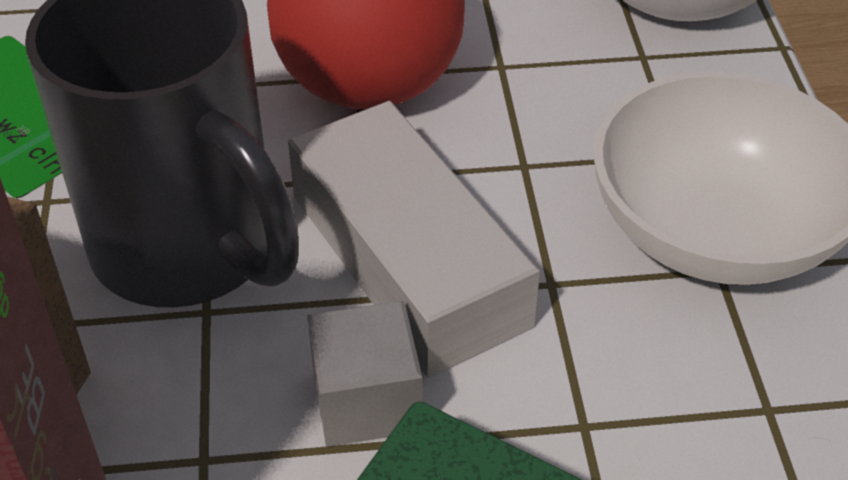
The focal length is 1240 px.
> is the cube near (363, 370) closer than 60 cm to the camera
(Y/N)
Y
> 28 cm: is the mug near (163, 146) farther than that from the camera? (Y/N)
Y
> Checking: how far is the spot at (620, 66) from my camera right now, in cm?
51.0 cm
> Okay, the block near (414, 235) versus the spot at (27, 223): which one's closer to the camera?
The spot at (27, 223)
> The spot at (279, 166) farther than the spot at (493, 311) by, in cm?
7.4 cm
